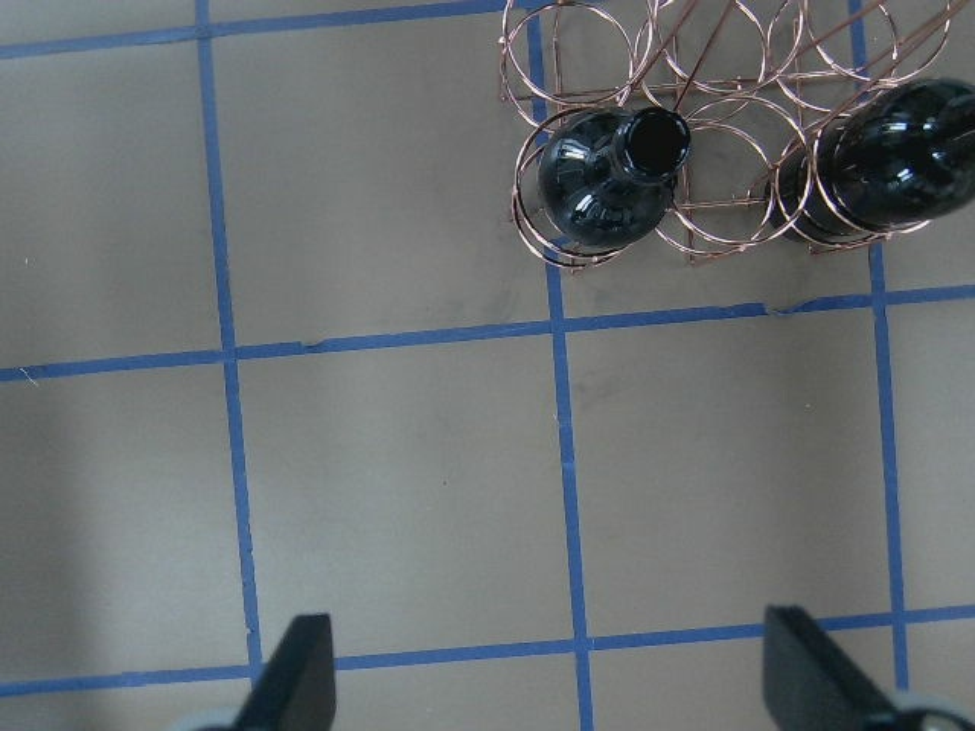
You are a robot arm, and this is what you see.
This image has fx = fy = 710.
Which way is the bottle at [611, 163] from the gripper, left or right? From what I can see, right.
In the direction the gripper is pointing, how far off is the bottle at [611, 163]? 148 mm more.
